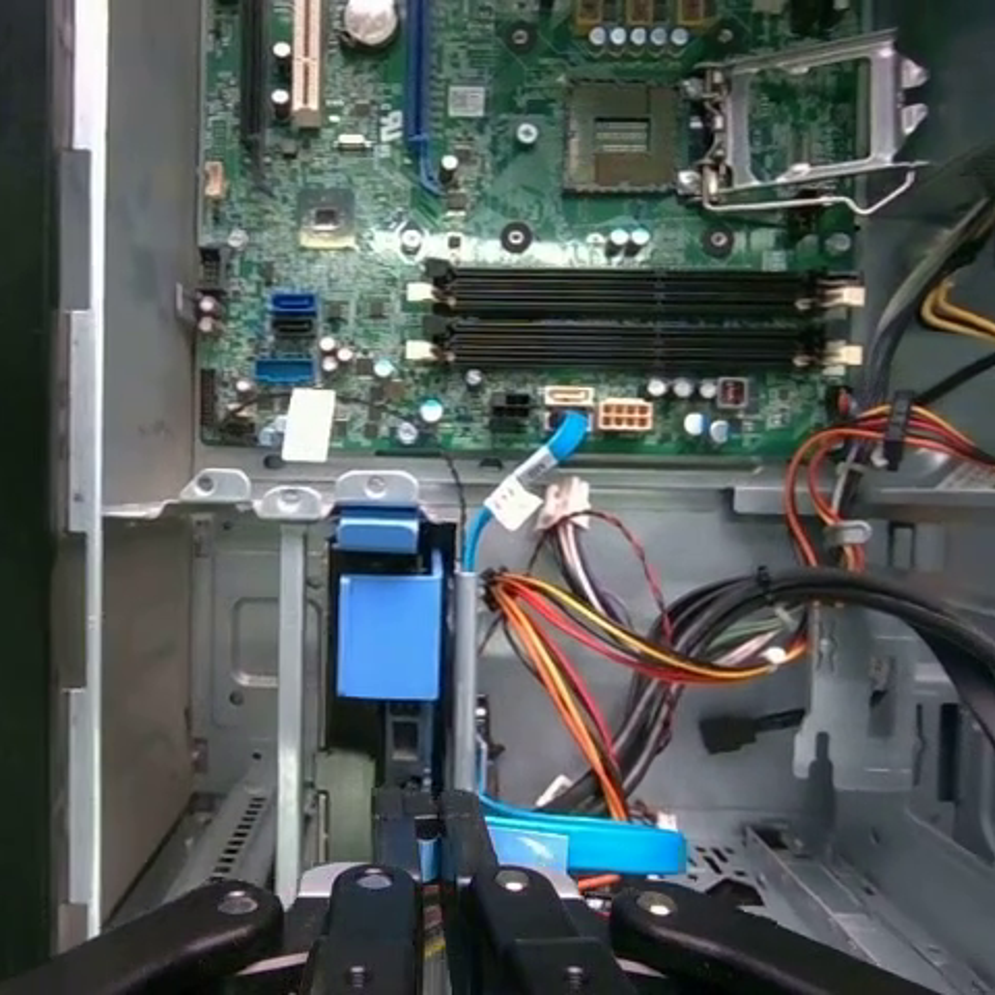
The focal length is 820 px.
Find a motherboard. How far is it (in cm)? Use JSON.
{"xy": [492, 216], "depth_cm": 30.7}
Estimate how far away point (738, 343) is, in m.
0.299
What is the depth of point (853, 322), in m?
0.295
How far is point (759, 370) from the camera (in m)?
0.301
